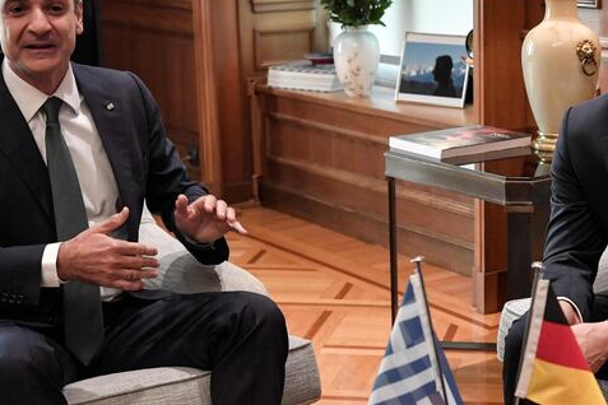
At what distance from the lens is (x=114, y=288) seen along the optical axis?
2.29m

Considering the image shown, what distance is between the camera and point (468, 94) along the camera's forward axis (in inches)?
170

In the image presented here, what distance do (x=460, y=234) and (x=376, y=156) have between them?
0.57 meters

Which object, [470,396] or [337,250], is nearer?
[470,396]

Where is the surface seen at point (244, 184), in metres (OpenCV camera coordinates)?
(-0.26, -0.08, 5.27)

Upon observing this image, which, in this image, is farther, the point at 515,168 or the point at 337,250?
the point at 337,250

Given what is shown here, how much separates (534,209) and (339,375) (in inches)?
30.1

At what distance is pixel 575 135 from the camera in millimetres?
2205

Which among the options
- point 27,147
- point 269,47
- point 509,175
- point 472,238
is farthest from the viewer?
point 269,47

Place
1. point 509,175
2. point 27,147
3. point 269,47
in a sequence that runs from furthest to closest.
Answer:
point 269,47 > point 509,175 > point 27,147

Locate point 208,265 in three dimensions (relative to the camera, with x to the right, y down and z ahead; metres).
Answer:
(-0.19, 0.13, 2.47)

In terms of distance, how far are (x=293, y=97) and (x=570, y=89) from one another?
6.85 ft

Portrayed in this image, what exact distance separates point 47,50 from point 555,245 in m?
1.01

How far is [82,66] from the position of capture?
98.0 inches

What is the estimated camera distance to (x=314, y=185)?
4.95 meters

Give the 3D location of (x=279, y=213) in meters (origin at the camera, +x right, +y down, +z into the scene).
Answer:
(-0.10, 0.05, 5.16)

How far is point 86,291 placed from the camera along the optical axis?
2.25 metres

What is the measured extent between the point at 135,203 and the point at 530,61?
1127 millimetres

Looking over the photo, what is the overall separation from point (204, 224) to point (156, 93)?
3437 millimetres

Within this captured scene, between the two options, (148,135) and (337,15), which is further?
(337,15)

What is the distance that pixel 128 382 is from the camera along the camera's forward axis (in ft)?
7.06

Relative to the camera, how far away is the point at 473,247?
13.4ft

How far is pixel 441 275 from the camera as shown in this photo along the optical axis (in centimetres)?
418
